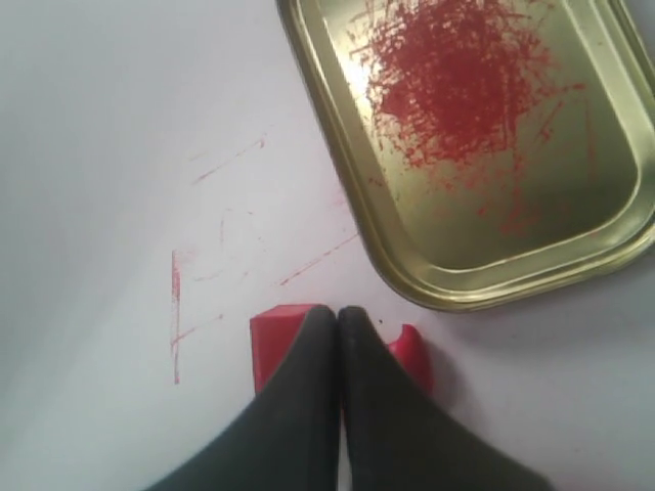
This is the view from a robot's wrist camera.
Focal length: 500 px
Question: How far is the spot at (x=296, y=248) from the gold tin seen at (x=481, y=133), in inches?
Answer: 2.8 inches or so.

Question: Let me check the distance from the spot at (x=80, y=37) to the spot at (x=505, y=197). [inches]
Answer: Looks like 7.4 inches.

Question: how far away is the gold tin seen at (x=481, y=133) from the camera in this shot
[inches]
Answer: Depth: 5.7 inches.

Question: closest to cam between the spot at (x=164, y=319) and the spot at (x=435, y=256)?
Answer: The spot at (x=435, y=256) is closer to the camera.

Question: Kindly provide the distance between the spot at (x=76, y=382) and the spot at (x=580, y=119). [inches]
Answer: I get 8.7 inches.

Question: Is the spot at (x=505, y=197) farther from the camera than the spot at (x=76, y=382), or is it the other way around?
Answer: My answer is the spot at (x=76, y=382).

Question: I need to know: is the spot at (x=580, y=119) over 8.5 inches from the camera?
Answer: No

